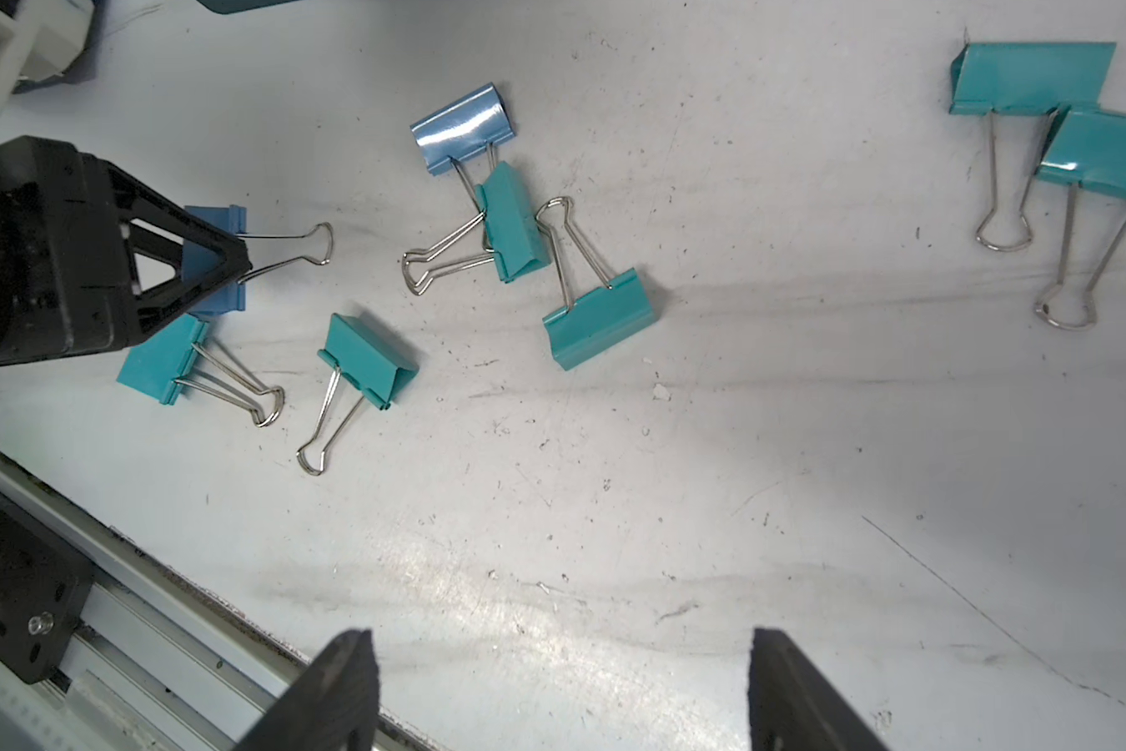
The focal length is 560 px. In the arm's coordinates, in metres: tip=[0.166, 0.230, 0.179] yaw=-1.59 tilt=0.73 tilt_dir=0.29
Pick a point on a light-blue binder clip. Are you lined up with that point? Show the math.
Light-blue binder clip: pixel (1007, 78)
Going straight down, the gripper lands at: (661, 548)
Offset right in the image ≈ 0.151 m
Offset up in the image ≈ 0.182 m
Image right, in the arm's axes = (cos(yaw), sin(yaw)) = (cos(-1.59), sin(-1.59)) = (-0.019, -1.000)
Image up, in the arm's axes = (-sin(yaw), cos(yaw)) = (1.000, -0.019)
Move = offset right × image right + offset up × image up = 0.151 × (-0.019, -1.000) + 0.182 × (1.000, -0.019) = (0.179, -0.154) m
Target = tip + move = (0.166, 0.230) + (0.179, -0.154) = (0.345, 0.076) m
Distance to move = √(0.179² + (-0.154)²) = 0.236 m
Lined up (within 0.02 m)? 0.236 ≥ 0.02, so no
